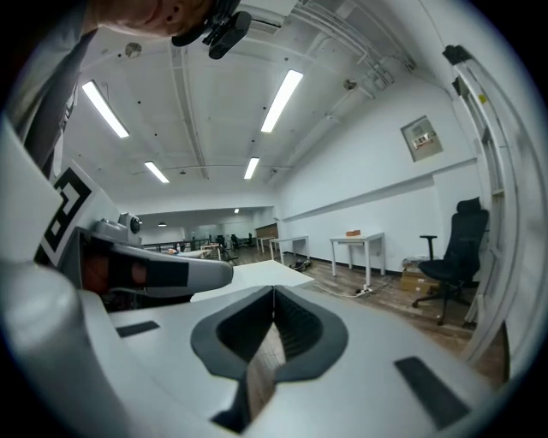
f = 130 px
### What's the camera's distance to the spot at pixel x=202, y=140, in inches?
Close to 107.4in.

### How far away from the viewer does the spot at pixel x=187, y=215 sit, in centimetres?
524.1cm or so.

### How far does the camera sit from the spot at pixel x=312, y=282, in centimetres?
I'd estimate 55.9cm.

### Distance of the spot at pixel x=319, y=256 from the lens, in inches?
About 137.7in.

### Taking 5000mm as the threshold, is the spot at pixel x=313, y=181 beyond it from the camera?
No.

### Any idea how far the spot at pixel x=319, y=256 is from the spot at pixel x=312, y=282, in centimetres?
I'd say 320.9cm.

